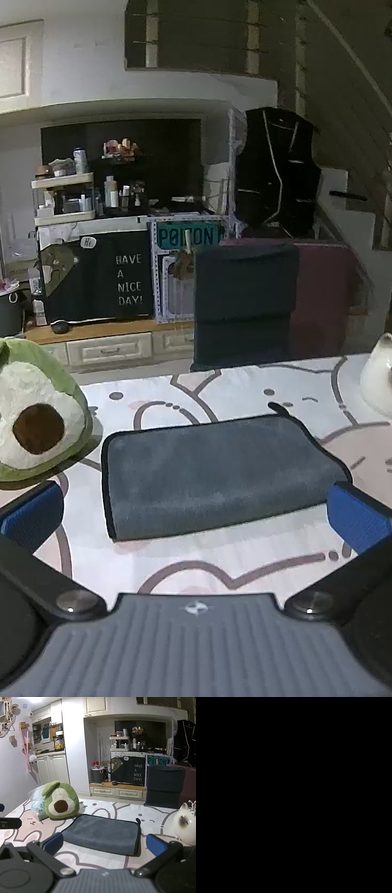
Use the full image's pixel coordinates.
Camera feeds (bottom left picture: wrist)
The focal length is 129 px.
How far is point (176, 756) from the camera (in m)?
1.66
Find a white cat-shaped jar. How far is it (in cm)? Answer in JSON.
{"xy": [190, 827], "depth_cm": 39.9}
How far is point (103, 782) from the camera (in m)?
2.46
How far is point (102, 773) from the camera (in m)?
2.39
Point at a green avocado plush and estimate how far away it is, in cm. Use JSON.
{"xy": [61, 802], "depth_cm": 59.8}
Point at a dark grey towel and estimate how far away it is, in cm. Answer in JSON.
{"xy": [105, 834], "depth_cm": 50.4}
